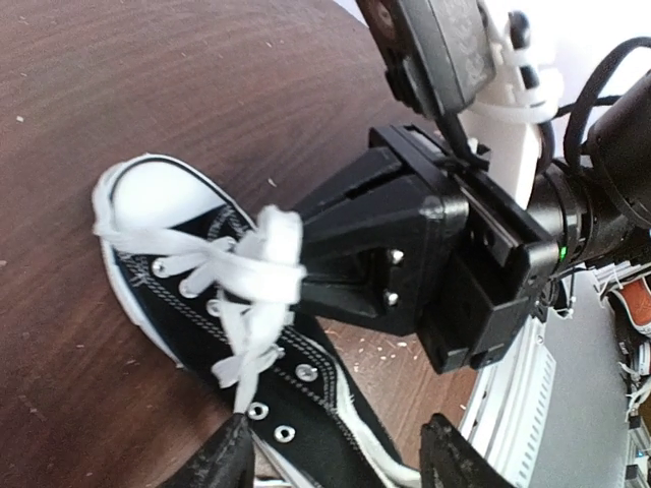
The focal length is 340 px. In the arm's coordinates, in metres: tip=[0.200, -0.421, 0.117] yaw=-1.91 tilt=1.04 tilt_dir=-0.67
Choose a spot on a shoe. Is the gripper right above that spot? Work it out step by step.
Shoe: pixel (206, 280)
Going straight down, the gripper lands at: (263, 430)
Offset right in the image ≈ -0.039 m
Offset up in the image ≈ 0.065 m
Image right, in the arm's axes = (cos(yaw), sin(yaw)) = (cos(-1.91), sin(-1.91)) = (-0.333, -0.943)
Image up, in the arm's axes = (-sin(yaw), cos(yaw)) = (0.943, -0.333)
Move = offset right × image right + offset up × image up = -0.039 × (-0.333, -0.943) + 0.065 × (0.943, -0.333) = (0.074, 0.015) m
New position = tip + move = (0.200, -0.421) + (0.074, 0.015) = (0.274, -0.406) m
Distance to move = √(0.074² + 0.015²) = 0.076 m
Lined up (within 0.02 m)? 0.076 ≥ 0.02, so no
